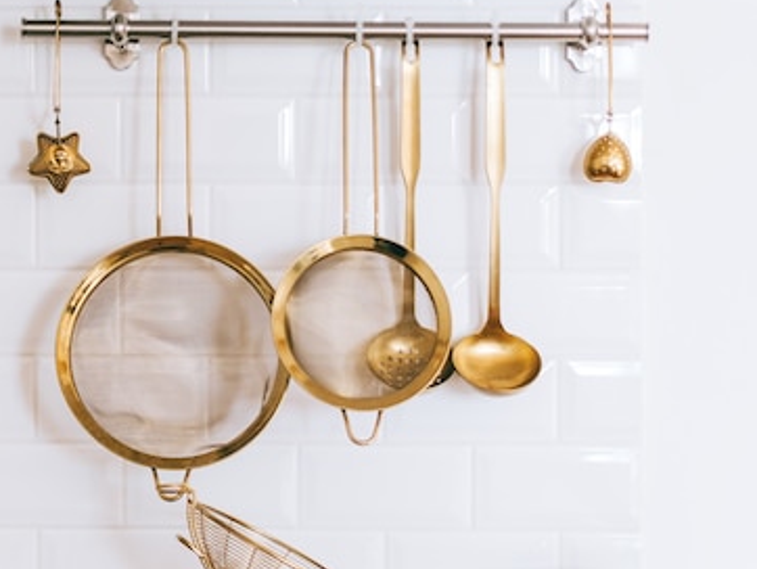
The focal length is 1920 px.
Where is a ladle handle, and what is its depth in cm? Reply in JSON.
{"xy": [494, 164], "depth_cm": 168.5}
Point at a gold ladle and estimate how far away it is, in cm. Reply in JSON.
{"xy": [494, 339], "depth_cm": 168.5}
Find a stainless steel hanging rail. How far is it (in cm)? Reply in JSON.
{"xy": [134, 28], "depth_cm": 168.0}
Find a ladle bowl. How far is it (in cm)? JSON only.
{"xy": [496, 358], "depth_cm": 168.6}
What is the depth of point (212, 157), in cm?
170.8
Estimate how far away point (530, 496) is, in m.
1.71
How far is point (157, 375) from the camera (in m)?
1.68
